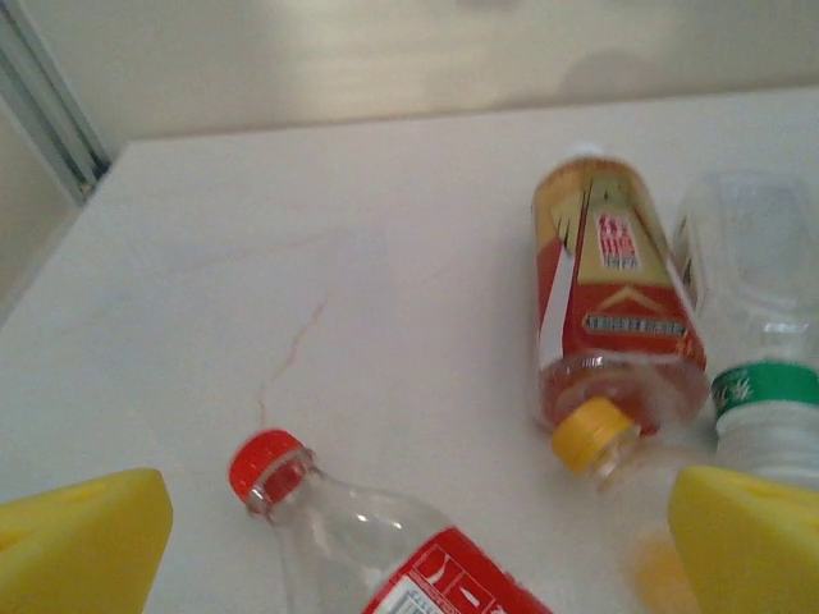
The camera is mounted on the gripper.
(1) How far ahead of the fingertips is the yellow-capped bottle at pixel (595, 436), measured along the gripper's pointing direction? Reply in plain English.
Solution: In the pointing direction, the distance still to close between the jaws and the yellow-capped bottle at pixel (595, 436) is 7.5 cm.
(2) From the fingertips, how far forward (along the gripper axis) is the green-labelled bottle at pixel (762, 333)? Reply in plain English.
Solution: Moving straight along its axis, the tool tip reaches the level of the green-labelled bottle at pixel (762, 333) after 11.1 cm.
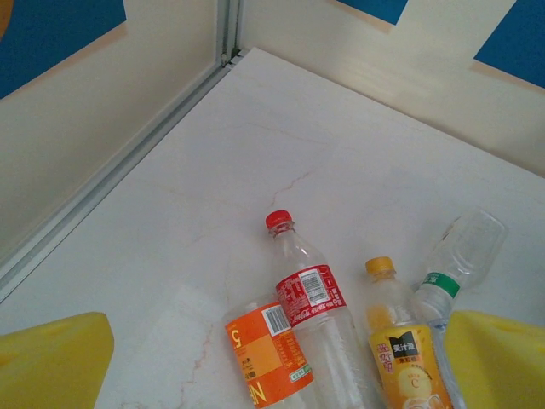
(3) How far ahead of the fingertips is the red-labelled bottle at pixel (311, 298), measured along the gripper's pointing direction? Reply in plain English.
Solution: In the pointing direction, the distance still to close between the jaws and the red-labelled bottle at pixel (311, 298) is 18.0 cm.
